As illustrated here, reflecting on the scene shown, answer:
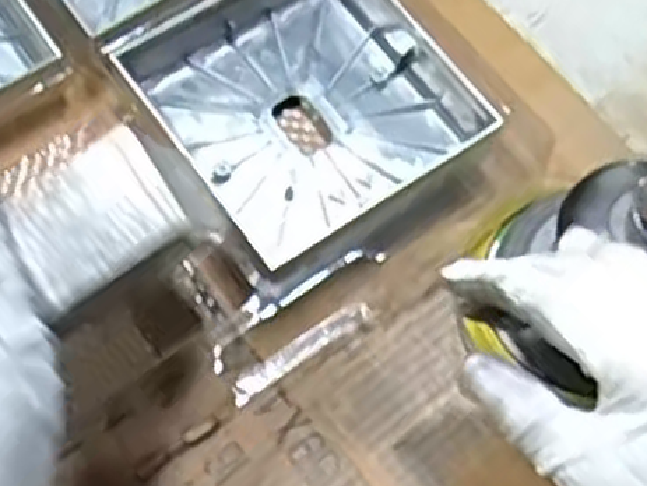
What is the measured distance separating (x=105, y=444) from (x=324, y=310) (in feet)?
0.390

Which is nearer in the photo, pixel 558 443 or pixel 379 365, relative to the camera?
pixel 558 443

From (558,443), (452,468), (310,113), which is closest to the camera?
(558,443)

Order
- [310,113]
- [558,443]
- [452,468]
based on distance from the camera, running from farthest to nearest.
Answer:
[310,113], [452,468], [558,443]

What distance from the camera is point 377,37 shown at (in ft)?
1.890

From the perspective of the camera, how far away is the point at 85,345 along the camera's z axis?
1.630 ft

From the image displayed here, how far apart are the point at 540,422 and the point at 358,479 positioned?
0.443ft

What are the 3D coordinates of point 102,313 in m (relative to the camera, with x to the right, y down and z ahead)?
(-0.103, 0.033, 0.508)

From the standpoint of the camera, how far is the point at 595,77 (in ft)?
1.964

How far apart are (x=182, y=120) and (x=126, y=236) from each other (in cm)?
22.2

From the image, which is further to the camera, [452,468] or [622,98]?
[622,98]

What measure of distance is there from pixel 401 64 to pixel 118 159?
0.265 m

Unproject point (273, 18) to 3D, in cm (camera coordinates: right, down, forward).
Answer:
(-2.6, -11.4, 57.4)

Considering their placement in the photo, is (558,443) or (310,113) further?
(310,113)

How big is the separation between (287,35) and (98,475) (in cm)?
24.3

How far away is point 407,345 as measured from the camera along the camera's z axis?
1.695ft

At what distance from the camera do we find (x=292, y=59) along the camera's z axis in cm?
56.7

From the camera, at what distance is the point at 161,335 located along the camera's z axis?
0.506m

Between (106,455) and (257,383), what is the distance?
0.076m

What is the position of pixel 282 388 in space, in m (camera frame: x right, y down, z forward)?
(-0.019, 0.068, 0.506)

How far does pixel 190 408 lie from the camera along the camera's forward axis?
495mm

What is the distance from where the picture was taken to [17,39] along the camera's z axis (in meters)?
0.564

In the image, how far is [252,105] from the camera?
551 mm
